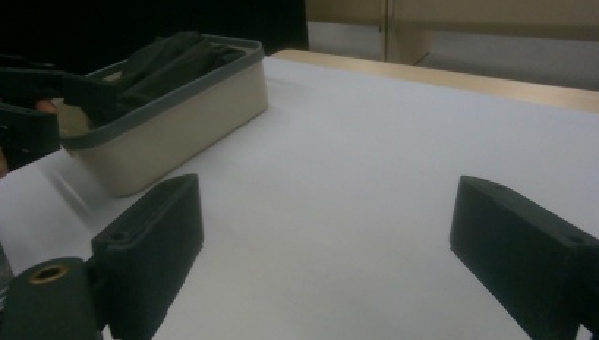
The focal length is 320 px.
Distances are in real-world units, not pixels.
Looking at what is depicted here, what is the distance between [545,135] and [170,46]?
0.491m

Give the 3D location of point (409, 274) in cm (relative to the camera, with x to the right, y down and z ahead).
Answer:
(8.2, 7.8, 23.9)

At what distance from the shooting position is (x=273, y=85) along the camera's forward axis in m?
0.541

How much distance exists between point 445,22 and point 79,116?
174.0 cm

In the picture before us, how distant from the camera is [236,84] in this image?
407mm

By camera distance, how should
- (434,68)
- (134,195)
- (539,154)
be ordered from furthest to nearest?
1. (434,68)
2. (134,195)
3. (539,154)

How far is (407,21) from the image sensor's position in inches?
68.56

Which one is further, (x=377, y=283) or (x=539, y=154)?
(x=539, y=154)

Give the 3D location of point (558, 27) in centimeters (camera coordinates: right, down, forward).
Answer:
(111.5, -61.5, 136.8)

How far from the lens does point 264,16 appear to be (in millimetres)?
1412

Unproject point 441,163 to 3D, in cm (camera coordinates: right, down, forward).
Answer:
(14.7, -0.7, 33.0)

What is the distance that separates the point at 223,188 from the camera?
34.9cm

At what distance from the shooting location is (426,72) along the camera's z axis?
0.544m

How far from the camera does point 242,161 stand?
38.1 cm

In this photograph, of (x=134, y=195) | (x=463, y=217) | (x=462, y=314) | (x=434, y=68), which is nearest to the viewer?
(x=463, y=217)

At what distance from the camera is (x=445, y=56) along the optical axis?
2.198 m

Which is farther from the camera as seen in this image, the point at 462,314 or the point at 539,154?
the point at 539,154

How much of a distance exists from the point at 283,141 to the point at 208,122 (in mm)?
96

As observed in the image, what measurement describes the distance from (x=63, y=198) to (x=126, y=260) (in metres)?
0.402

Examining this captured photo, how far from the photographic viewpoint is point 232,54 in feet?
1.274

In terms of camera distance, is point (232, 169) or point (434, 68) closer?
point (232, 169)

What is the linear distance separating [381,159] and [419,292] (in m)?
0.158
